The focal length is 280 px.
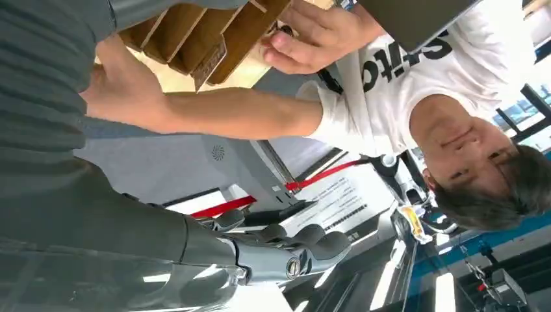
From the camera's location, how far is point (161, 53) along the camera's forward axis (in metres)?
0.274

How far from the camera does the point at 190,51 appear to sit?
296 millimetres

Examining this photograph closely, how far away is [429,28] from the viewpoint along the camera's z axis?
0.257m

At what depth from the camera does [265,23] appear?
0.285 metres

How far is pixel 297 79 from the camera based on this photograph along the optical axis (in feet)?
8.845

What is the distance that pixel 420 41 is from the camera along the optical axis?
0.261 metres

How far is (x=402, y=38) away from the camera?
27.1 cm
